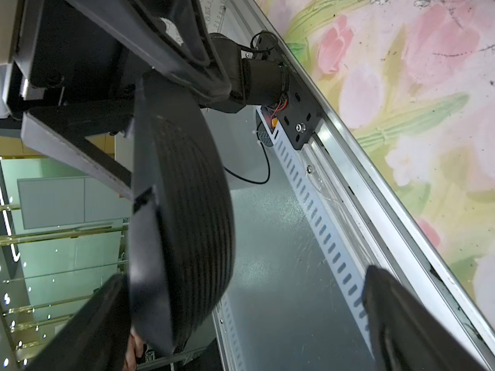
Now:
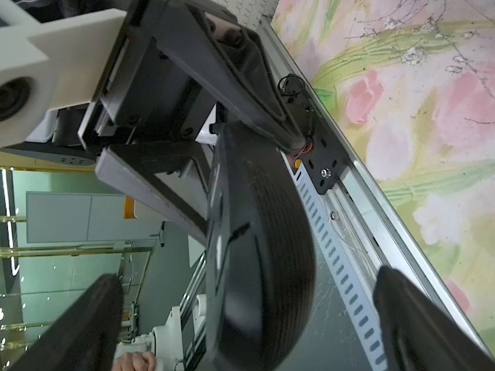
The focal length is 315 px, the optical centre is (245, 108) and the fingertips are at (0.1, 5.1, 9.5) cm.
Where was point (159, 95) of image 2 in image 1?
[82, 49]
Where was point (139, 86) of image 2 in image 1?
[49, 39]
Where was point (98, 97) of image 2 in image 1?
[13, 57]
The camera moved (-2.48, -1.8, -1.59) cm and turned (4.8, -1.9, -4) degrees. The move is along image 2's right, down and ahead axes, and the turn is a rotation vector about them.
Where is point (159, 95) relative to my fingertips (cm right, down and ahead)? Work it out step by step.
In image 1: (82, 49)
Lens distortion: small
Corrected for the turn = (82, 49) rotated by (-4.8, 1.9, 4) degrees = (101, 66)
Shift in x = 101 - 159 = -58 px
Pixels from centre = 101 - 245 = -144 px
Depth = (focal length · move right - pixels from centre · move ahead) / shift = (315 · (-2.48) - (-144) · (-1.59)) / (-58) = (-781.2 - 228.96) / (-58) = -1010.16 / (-58) = 17.4 cm
Right of the camera = (x - centre x) · depth / focal length = (159 - 245) · 17.4 / 315 = -4.8 cm
Down from the camera = (y - centre y) · depth / focal length = (95 - 108) · 17.4 / 315 = -0.7 cm
Offset = (right, down, depth) - fingertips = (-4.8, -0.7, 17.4) - (0.1, 5.1, 9.5) = (-4.9, -5.8, 7.9) cm
Between the fingers? no
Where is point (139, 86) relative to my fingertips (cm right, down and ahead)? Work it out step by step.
In image 1: (49, 39)
Lens distortion: small
Corrected for the turn = (49, 39) rotated by (-4.8, 1.9, 4) degrees = (70, 55)
Shift in x = 70 - 139 = -69 px
Pixels from centre = 70 - 245 = -175 px
Depth = (focal length · move right - pixels from centre · move ahead) / shift = (315 · (-2.48) - (-175) · (-1.59)) / (-69) = (-781.2 - 278.25) / (-69) = -1059.45 / (-69) = 15.4 cm
Right of the camera = (x - centre x) · depth / focal length = (139 - 245) · 15.4 / 315 = -5.2 cm
Down from the camera = (y - centre y) · depth / focal length = (86 - 108) · 15.4 / 315 = -1.1 cm
Offset = (right, down, depth) - fingertips = (-5.2, -1.1, 15.4) - (0.1, 5.1, 9.5) = (-5.3, -6.2, 5.9) cm
Between the fingers? no
